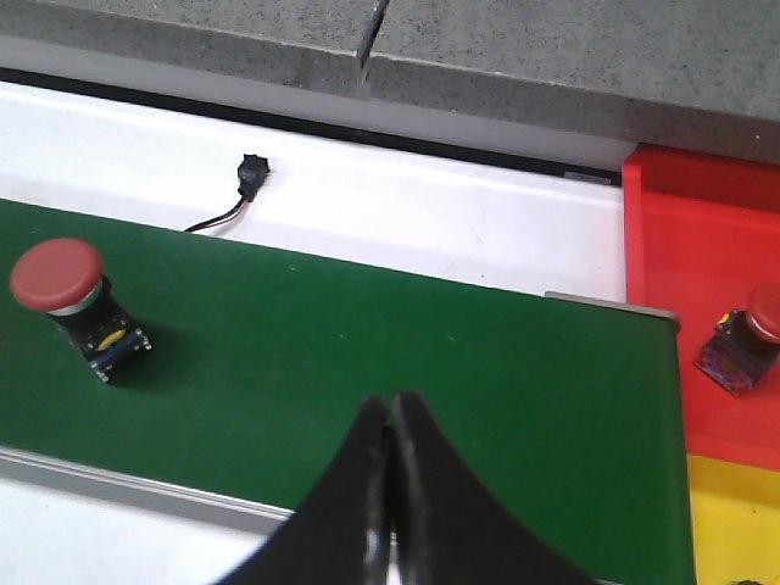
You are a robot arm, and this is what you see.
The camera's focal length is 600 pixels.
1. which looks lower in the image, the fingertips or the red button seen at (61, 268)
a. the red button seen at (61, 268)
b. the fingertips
b
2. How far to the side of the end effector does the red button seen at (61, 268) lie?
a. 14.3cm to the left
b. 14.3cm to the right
a
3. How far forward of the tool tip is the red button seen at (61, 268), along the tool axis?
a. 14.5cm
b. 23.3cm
a
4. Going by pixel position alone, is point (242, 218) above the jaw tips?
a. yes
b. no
a
